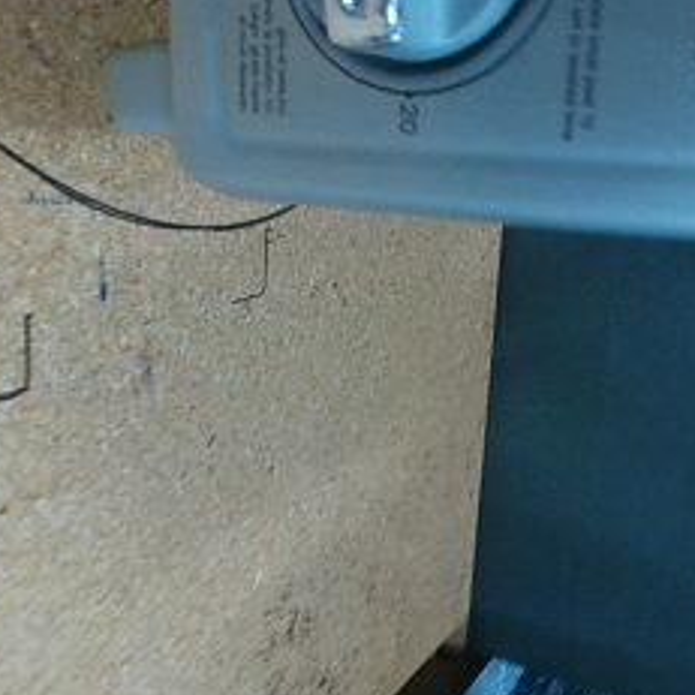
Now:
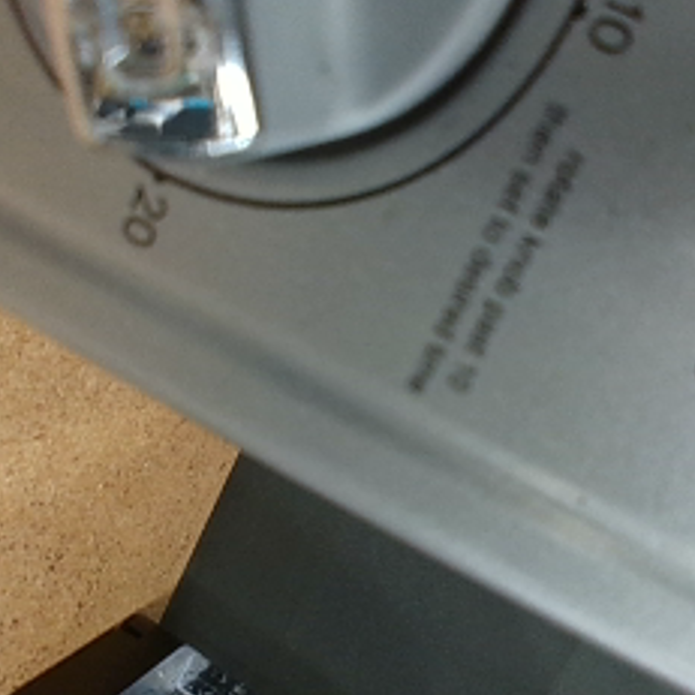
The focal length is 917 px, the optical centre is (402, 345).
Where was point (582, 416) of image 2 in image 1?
[653, 112]
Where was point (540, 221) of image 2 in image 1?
[594, 26]
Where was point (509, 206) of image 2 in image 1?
[577, 26]
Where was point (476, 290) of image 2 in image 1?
[578, 74]
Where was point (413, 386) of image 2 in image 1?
[566, 137]
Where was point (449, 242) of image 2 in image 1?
[556, 58]
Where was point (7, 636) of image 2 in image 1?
[353, 666]
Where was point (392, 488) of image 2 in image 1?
[574, 196]
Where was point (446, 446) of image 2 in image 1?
[593, 160]
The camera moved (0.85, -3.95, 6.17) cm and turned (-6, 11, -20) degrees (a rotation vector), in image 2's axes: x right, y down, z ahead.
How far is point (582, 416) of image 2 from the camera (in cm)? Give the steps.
Same point in image 1: (653, 112)
Lens distortion: small
With the camera's turn undone = (653, 112) rotated by (6, -11, 20) degrees = (558, 90)
Parallax in y = 90 - 416 = -326 px
Pixels from centre = 90 - 345 = -255 px
Depth = (focal length * move down - pixels from centre * move ahead) / parallax = (917 * (-3.95) - (-255) * 6.17) / (-326) = (-3622.15 - (-1573.35)) / (-326) = -2048.8 / (-326) = 6.3 cm
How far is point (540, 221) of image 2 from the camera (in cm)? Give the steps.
Same point in image 1: (594, 26)
Lens distortion: small
With the camera's turn undone = (594, 26) rotated by (6, -11, 20) degrees = (536, -15)
Parallax in y = -15 - 221 = -236 px
Pixels from centre = -15 - 345 = -360 px
Depth = (focal length * move down - pixels from centre * move ahead) / parallax = (917 * (-3.95) - (-360) * 6.17) / (-236) = (-3622.15 - (-2221.2)) / (-236) = -1400.95 / (-236) = 5.9 cm
